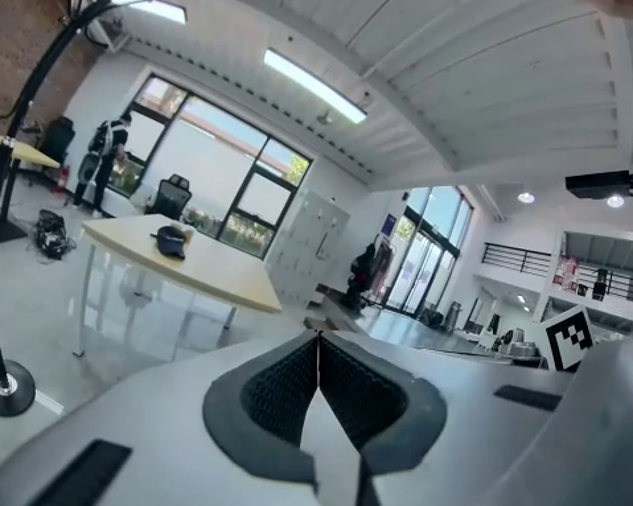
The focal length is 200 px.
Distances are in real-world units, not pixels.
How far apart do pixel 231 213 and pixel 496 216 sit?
8.861 metres

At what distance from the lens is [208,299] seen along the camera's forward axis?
2114 mm

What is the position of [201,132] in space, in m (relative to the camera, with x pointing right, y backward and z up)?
(-2.000, -2.812, 2.046)

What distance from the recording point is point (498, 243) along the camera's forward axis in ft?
19.461

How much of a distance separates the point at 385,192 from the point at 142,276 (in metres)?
4.335

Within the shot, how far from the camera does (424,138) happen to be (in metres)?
1.816

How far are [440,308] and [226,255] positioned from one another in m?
7.043

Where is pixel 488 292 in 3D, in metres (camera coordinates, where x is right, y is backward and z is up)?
(7.661, -7.362, -1.930)

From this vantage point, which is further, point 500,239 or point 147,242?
point 500,239

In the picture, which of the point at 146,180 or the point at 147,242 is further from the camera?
the point at 146,180

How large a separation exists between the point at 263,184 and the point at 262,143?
0.766 m

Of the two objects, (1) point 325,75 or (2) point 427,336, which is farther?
(2) point 427,336

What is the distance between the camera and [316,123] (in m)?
2.854

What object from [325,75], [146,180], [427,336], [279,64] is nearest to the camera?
[279,64]

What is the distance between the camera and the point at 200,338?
1.455 meters

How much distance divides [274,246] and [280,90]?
2.494 meters

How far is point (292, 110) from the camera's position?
8.929ft

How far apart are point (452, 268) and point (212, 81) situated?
818.1 centimetres

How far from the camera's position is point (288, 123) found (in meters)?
2.967

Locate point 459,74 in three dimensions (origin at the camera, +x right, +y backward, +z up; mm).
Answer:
(1190, -1059, 1437)

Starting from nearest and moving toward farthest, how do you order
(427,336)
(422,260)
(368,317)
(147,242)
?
1. (147,242)
2. (368,317)
3. (427,336)
4. (422,260)

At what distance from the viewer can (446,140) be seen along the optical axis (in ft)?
6.312

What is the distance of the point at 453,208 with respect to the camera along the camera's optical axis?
5589 millimetres
